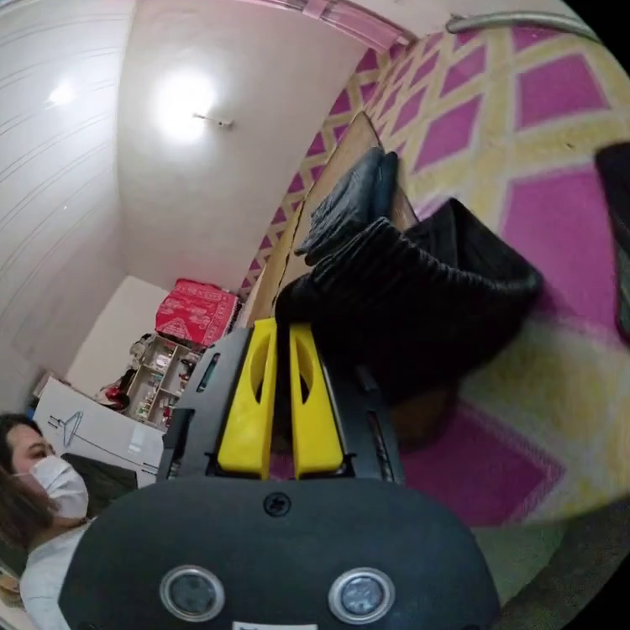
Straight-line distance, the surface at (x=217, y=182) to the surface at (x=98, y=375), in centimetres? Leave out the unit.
314.4
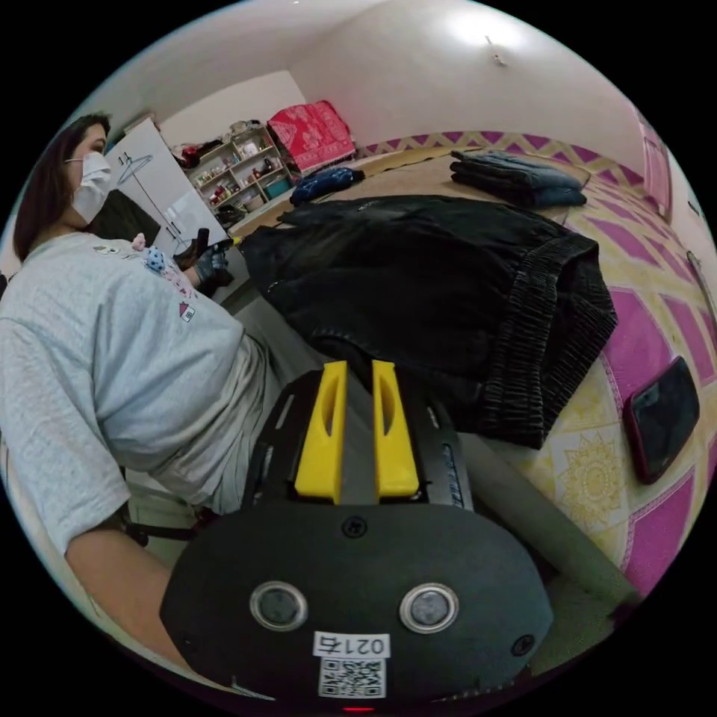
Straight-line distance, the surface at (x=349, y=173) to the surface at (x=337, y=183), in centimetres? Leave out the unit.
8.9
